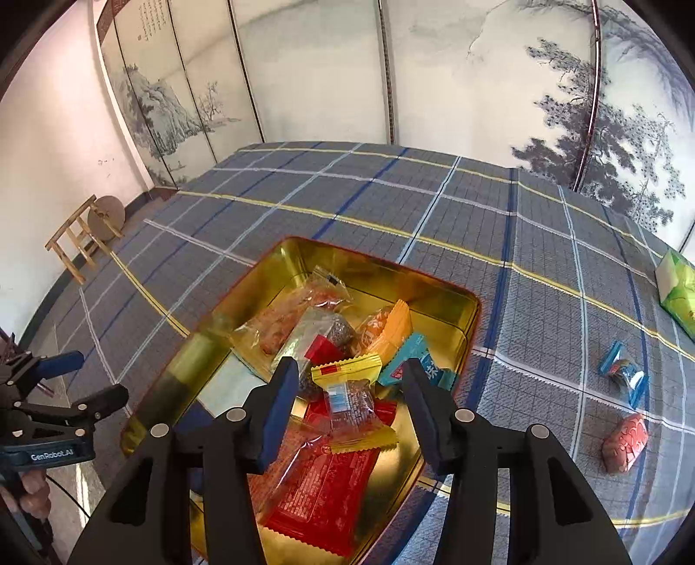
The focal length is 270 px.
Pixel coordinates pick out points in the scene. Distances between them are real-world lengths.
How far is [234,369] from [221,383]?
0.015m

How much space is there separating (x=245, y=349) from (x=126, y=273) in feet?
1.087

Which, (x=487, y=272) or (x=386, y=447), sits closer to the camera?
(x=386, y=447)

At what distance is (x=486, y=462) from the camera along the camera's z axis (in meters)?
0.052

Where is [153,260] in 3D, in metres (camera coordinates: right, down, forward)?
(-0.312, -0.055, 0.342)

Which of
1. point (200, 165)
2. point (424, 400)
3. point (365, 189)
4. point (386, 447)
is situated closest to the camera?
point (424, 400)

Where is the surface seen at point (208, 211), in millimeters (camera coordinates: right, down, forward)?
(-245, -147, 406)

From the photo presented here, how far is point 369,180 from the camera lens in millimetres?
389

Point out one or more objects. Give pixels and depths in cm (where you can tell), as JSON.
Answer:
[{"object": "red packet", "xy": [323, 486], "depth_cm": 13.2}, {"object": "blue candy", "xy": [623, 373]}, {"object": "pink-red candy", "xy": [625, 441]}, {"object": "yellow-edged clear snack packet", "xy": [354, 406]}, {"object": "green packet", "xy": [677, 289]}, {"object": "gold tin", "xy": [439, 289], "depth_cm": 18.6}]

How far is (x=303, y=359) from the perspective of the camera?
0.167m

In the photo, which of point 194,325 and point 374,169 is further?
point 374,169

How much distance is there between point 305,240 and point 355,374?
127mm

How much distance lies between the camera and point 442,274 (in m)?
0.250

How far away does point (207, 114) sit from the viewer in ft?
2.913

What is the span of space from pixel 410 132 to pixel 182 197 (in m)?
0.580

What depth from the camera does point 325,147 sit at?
1.700ft

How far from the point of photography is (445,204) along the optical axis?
0.327m

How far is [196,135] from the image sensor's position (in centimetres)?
103.0
